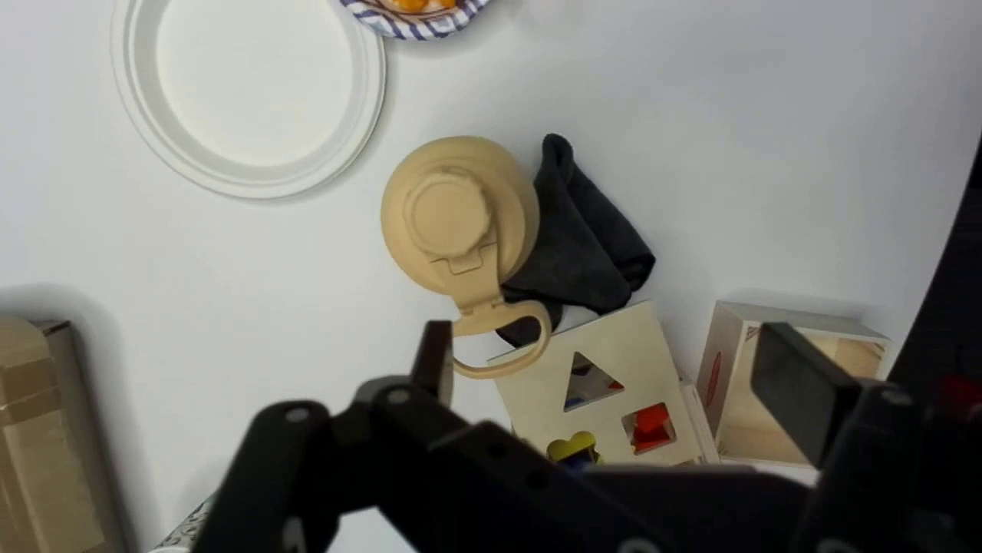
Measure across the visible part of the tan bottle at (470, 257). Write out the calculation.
Actual size ≈ 6.8 cm
Opposite edges: (422, 285), (539, 219)
Apparent size = √((539 − 422)² + (285 − 219)²) = 134 px
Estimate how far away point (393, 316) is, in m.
0.530
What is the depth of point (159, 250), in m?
0.515
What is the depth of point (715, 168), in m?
0.499
